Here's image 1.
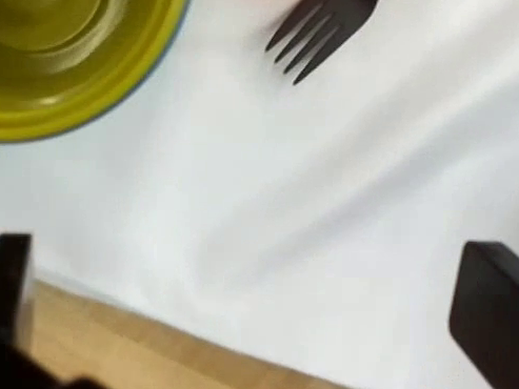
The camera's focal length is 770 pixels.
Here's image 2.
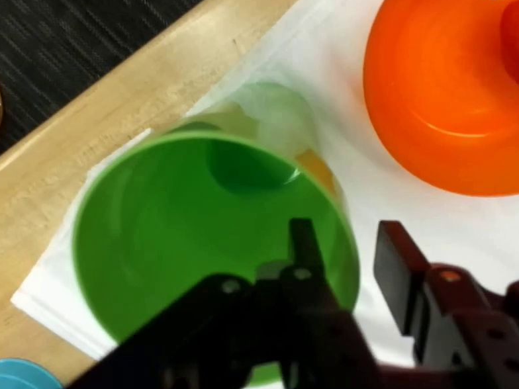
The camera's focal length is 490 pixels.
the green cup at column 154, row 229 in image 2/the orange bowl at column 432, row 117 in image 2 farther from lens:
orange bowl
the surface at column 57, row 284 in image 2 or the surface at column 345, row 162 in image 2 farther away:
surface at column 57, row 284 in image 2
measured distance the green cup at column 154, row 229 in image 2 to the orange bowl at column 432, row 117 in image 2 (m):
0.15
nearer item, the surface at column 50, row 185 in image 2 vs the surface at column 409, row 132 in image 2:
surface at column 409, row 132 in image 2
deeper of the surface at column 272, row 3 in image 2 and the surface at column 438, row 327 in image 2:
surface at column 272, row 3 in image 2
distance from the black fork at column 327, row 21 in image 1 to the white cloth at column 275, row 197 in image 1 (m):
0.08
